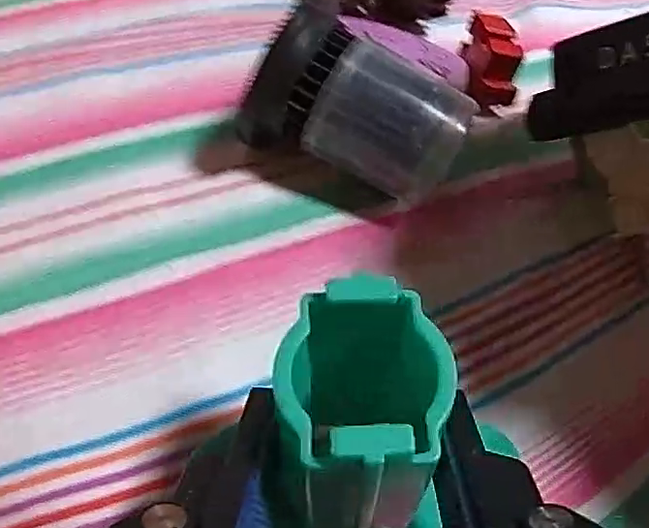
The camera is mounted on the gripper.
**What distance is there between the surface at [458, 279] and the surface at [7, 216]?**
~14.7 cm

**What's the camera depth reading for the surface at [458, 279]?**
~18.2 cm

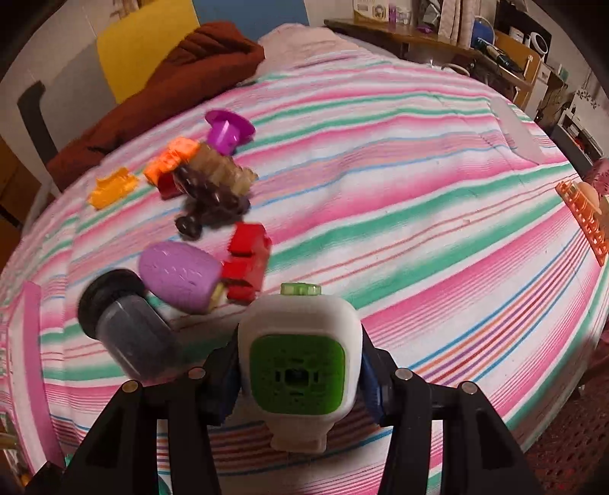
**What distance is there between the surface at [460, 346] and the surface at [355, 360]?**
~8.8 cm

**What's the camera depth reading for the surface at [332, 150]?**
~19.8 cm

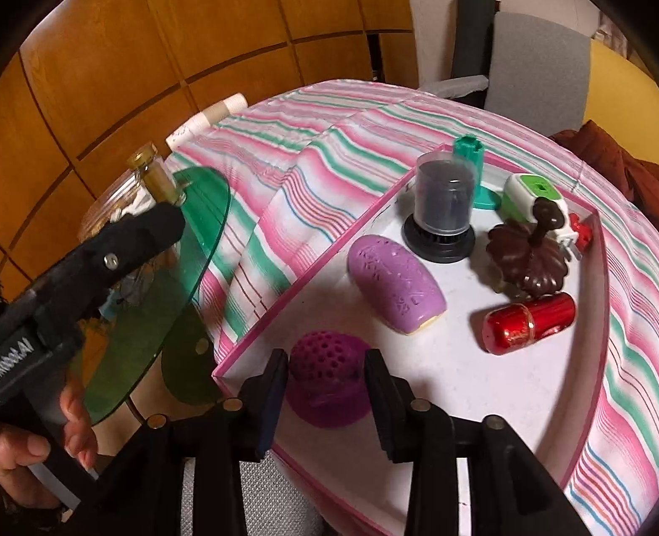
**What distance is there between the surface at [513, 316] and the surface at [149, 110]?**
~83.4 cm

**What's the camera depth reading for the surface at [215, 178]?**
~33.4 cm

